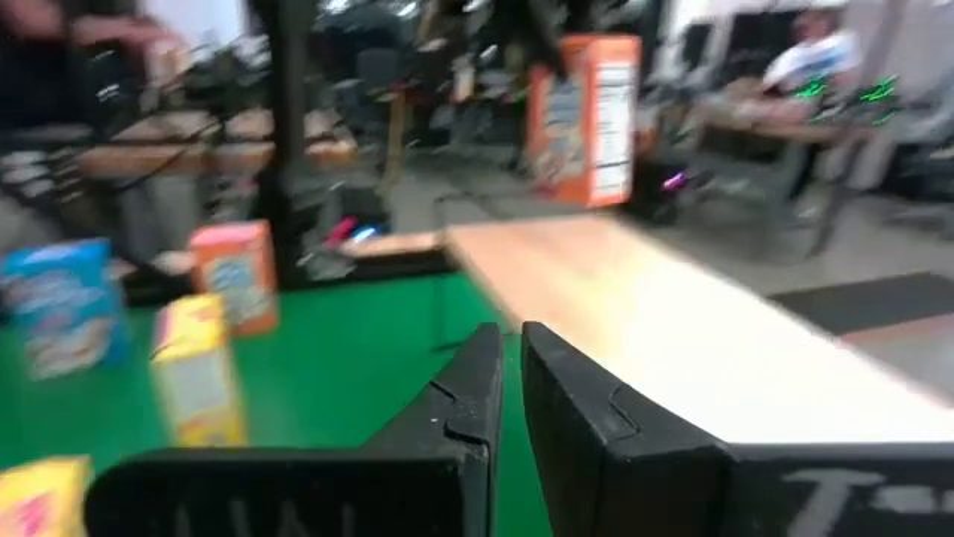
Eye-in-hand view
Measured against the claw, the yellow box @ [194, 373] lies left.
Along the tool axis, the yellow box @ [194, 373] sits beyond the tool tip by 196 millimeters.
